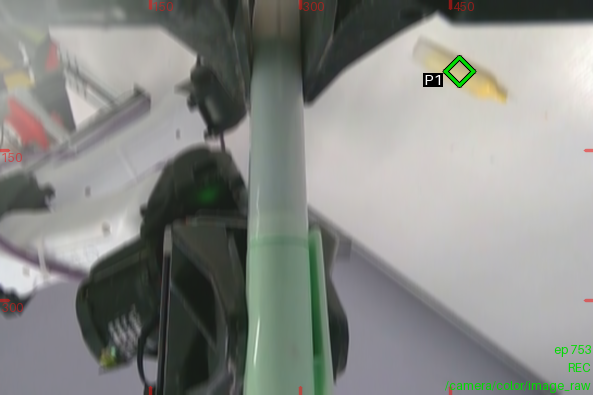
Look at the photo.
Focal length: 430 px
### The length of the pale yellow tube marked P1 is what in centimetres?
10.5

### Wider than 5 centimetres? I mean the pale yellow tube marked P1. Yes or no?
no

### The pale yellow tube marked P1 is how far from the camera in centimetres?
43.5

